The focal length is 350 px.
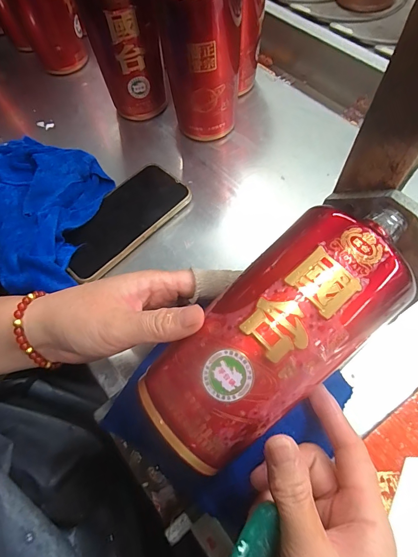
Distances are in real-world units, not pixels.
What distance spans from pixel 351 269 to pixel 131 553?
10.86 inches

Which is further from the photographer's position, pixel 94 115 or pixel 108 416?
pixel 94 115

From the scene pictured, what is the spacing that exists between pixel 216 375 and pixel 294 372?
0.04 m

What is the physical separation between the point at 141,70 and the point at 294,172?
22.0cm

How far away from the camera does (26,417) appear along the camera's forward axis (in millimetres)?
332

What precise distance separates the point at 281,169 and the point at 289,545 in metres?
0.35

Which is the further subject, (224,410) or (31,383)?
(31,383)

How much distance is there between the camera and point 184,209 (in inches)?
15.46

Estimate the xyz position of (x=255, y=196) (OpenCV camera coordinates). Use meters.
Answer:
(0.053, -0.096, 0.395)

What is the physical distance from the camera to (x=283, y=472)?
0.606 ft

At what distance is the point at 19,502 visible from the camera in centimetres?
24.2

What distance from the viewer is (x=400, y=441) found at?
0.28 metres

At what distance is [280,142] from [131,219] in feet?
0.69

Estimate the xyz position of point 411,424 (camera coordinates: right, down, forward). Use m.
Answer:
(0.158, 0.114, 0.283)

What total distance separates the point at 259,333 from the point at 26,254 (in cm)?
26.8

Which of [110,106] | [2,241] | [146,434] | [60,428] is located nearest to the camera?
[146,434]

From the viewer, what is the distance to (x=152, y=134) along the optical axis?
0.46m

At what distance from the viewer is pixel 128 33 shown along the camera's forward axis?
1.171 feet

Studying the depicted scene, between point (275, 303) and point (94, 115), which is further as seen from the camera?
point (94, 115)

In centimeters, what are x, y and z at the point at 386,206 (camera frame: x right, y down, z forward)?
(11.7, -4.8, 23.0)

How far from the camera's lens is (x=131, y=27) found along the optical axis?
0.35 metres

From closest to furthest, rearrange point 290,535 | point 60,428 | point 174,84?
point 290,535
point 60,428
point 174,84

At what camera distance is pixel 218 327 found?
0.20 m
